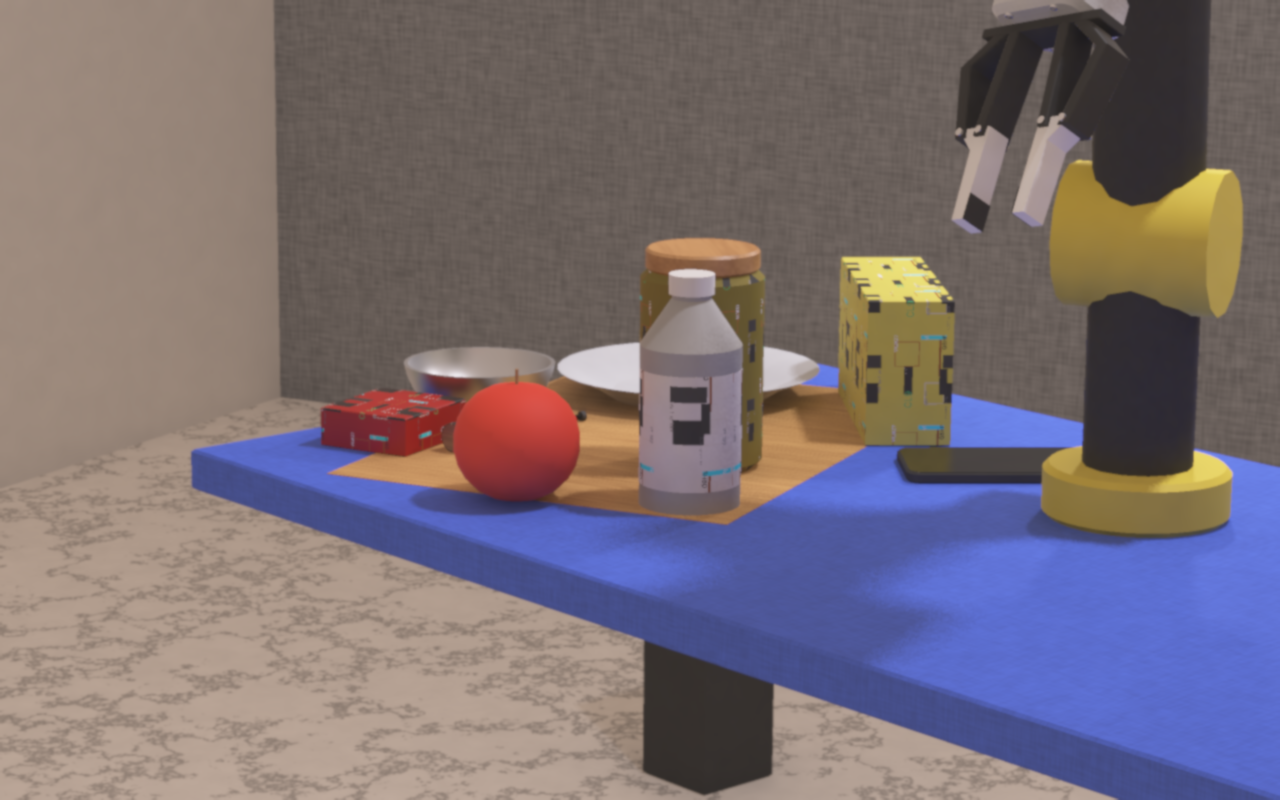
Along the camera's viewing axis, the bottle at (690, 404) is 2.02 m out.
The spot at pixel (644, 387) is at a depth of 2.04 m.
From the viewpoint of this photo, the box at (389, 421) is 2.19 m away.
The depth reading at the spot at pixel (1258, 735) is 1.61 m.
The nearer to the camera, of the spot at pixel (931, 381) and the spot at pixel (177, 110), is the spot at pixel (931, 381).
